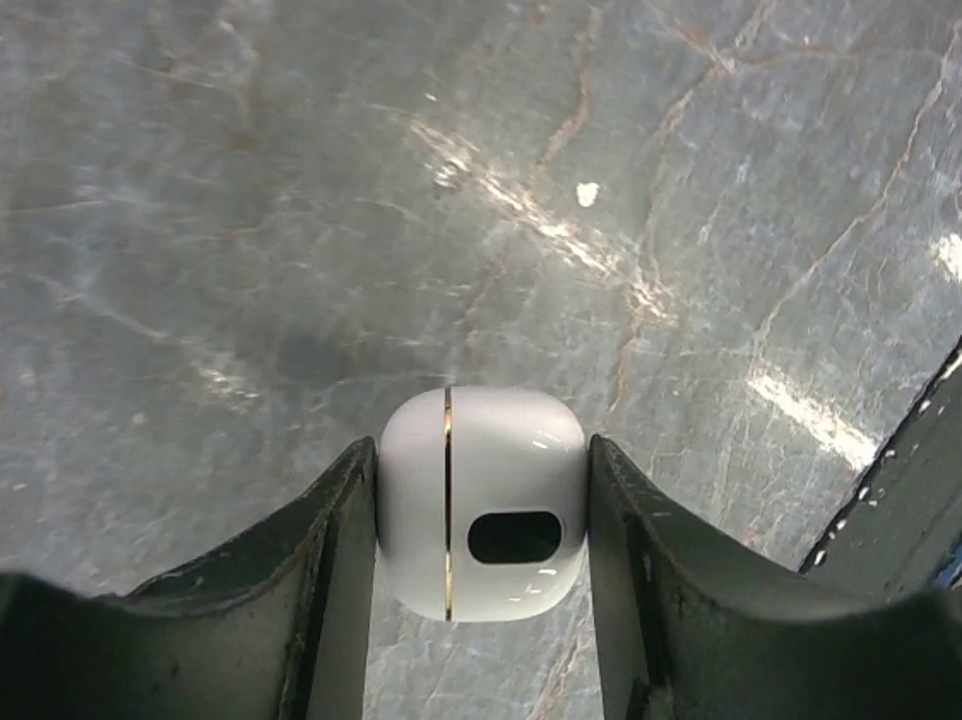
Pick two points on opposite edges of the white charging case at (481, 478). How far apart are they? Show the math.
Physical span ≈ 4.9 cm
Opposite edges: (481, 389), (481, 619)
Apparent span = 619 - 389 = 230 px
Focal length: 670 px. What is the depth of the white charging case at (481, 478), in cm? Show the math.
Depth = focal length · physical span / apparent span = 670 · 4.9 / 230 = 14.3 cm
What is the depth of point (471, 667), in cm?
21.9
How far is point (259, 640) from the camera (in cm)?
6.5
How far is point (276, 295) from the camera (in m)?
0.176
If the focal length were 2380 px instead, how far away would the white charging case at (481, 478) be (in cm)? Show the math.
Depth = focal length · physical span / apparent span = 2380 · 4.9 / 230 = 50.7 cm
